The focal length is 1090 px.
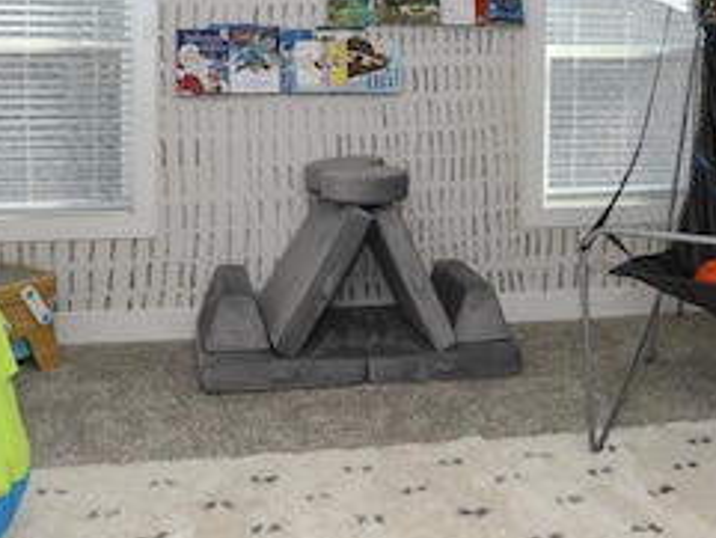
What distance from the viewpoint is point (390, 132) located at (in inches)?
177

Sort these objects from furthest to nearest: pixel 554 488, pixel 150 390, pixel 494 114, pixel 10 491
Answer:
1. pixel 494 114
2. pixel 150 390
3. pixel 554 488
4. pixel 10 491

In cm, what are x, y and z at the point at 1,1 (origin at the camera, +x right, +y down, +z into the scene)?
(-135, -103, 422)

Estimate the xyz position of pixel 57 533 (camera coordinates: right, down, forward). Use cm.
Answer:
(-72, 64, 277)

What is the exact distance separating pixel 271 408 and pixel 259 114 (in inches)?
51.9

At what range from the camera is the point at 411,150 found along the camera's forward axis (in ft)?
14.9

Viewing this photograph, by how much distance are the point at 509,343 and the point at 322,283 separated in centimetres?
73

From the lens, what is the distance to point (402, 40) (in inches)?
175

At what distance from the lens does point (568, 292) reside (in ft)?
15.6

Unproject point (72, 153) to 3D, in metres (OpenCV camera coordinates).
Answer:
(-1.11, -0.46, 4.37)

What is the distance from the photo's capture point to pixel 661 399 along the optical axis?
3658mm

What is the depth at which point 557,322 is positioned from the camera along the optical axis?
4729mm

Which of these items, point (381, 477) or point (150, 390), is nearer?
point (381, 477)

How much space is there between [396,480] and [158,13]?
7.16ft

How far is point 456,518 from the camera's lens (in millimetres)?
2793

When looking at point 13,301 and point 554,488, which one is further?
point 13,301

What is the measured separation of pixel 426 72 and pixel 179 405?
1729mm

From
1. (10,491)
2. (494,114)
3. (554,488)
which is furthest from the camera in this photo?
(494,114)

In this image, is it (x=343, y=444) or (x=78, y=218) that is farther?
(x=78, y=218)

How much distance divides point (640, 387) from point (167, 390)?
5.38 ft

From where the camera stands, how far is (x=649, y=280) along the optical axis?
10.6 feet

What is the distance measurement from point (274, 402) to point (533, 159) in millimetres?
1658

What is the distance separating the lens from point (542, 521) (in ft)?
9.06
